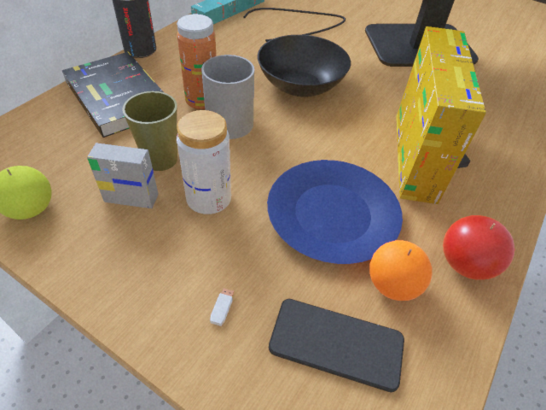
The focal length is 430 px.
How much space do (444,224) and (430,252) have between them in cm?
6.0

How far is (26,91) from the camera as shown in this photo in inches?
40.09

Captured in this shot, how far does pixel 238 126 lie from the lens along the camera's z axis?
2.311 feet

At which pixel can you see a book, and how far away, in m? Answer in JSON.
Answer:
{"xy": [108, 89], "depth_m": 0.751}

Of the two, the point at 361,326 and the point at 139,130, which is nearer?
the point at 361,326

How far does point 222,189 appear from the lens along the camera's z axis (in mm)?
579

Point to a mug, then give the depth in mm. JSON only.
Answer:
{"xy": [230, 95], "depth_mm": 654}

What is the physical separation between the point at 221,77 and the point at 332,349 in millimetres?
470

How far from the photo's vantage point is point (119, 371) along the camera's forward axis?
1.385 meters

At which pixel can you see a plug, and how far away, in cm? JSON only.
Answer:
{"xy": [222, 307], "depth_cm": 50.9}

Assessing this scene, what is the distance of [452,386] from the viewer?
1.543 ft

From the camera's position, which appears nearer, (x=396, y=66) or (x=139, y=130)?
(x=139, y=130)

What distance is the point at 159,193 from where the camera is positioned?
63.3 centimetres

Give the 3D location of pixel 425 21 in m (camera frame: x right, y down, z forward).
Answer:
(0.315, -0.379, 0.881)

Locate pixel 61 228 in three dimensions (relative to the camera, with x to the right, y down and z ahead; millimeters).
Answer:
(-289, 32, 583)

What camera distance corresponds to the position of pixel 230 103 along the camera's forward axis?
2.184 ft

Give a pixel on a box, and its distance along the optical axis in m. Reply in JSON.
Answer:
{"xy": [437, 115], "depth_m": 0.530}

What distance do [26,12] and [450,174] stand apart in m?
0.940

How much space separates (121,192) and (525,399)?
4.784 ft

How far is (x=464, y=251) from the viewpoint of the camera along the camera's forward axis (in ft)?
1.708

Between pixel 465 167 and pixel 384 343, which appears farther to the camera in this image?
pixel 465 167
